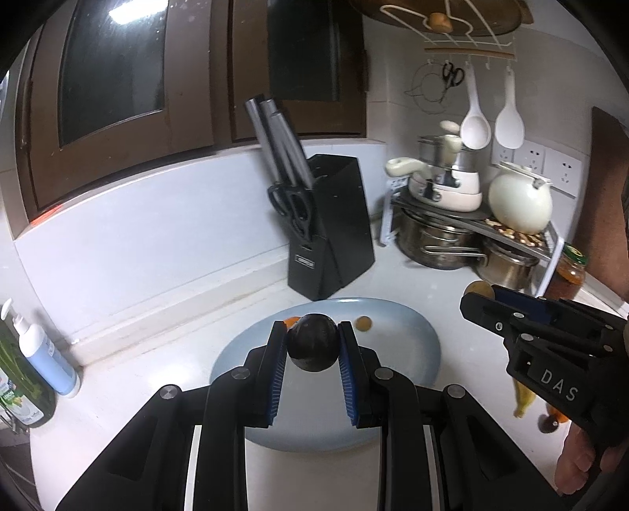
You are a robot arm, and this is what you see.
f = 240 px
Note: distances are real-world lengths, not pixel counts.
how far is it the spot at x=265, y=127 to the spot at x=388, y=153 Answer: 381 mm.
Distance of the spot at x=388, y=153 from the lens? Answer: 534 mm.
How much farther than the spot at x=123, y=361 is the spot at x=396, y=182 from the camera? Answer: 211 mm.
